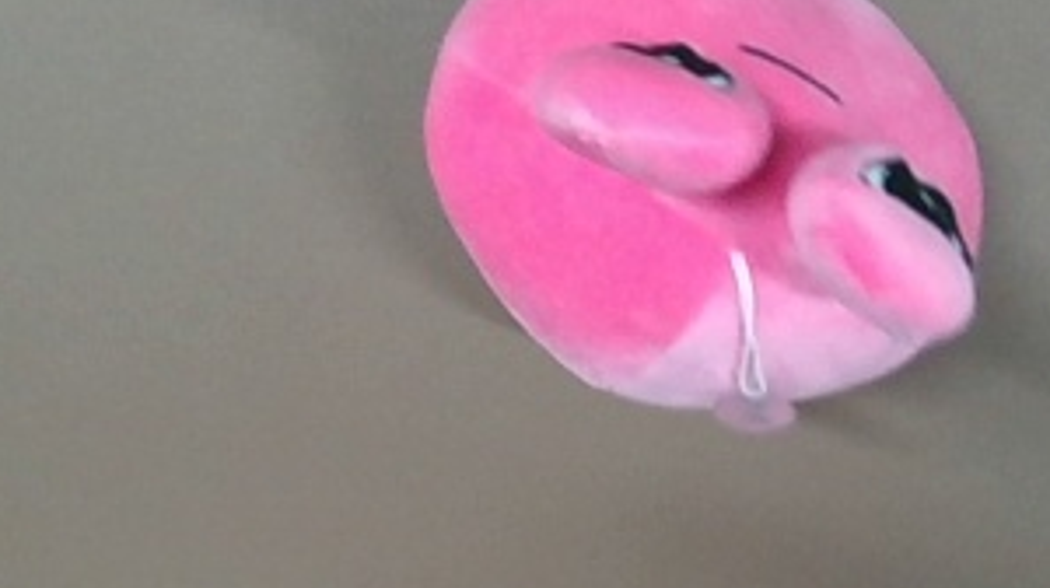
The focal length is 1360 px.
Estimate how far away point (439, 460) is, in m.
0.554
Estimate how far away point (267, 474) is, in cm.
56.4
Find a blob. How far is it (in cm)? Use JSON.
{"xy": [694, 166], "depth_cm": 33.3}
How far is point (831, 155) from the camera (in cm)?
35.6
